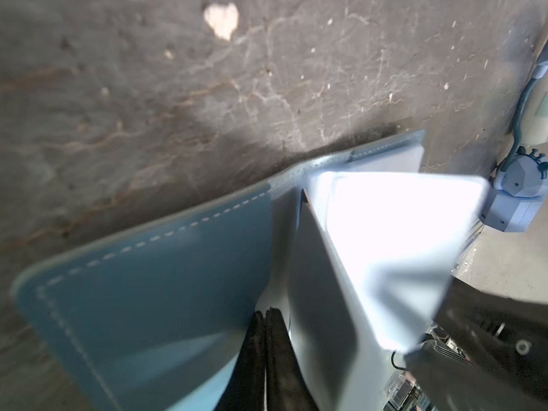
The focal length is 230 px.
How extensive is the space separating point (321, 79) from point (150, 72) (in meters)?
0.053

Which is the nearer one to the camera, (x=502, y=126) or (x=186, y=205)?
(x=186, y=205)

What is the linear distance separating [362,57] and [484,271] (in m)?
0.677

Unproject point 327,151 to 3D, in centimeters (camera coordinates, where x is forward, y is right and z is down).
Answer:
(9.2, 2.1, -2.0)

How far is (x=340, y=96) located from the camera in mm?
84

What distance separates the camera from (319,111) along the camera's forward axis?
81 millimetres

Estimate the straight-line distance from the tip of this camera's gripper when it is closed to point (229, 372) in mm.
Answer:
19

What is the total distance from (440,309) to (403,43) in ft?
0.376

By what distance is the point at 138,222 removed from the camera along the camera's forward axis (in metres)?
0.057

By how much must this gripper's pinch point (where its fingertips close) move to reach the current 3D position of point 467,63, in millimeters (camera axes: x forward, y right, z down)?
(46, 123, -128)

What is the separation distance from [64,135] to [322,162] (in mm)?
75

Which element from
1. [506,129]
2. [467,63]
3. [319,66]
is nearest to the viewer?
[319,66]

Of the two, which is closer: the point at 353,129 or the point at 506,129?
the point at 353,129

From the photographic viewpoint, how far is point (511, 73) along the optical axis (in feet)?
0.688

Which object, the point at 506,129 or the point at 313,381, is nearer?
the point at 313,381

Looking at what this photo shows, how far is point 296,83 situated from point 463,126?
0.185 m

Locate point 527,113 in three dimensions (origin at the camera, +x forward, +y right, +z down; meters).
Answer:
(0.272, 0.295, -0.100)

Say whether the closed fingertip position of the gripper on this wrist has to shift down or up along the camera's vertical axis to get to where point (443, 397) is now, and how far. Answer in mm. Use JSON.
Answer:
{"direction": "down", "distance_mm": 21}

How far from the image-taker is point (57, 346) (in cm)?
5.6

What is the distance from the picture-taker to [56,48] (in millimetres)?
37

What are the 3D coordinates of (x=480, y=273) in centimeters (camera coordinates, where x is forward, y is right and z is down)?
(55.8, 48.0, 14.6)

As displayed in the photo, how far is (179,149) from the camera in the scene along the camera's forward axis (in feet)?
0.185

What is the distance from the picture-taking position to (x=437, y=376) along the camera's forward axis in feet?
0.294

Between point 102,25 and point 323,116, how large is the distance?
0.215 ft

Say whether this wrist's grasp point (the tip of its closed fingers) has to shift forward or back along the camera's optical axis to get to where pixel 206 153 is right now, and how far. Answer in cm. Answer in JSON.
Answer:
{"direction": "back", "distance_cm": 3.5}

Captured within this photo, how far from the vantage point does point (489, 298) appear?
0.102 meters

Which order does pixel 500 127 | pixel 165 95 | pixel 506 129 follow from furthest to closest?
1. pixel 506 129
2. pixel 500 127
3. pixel 165 95
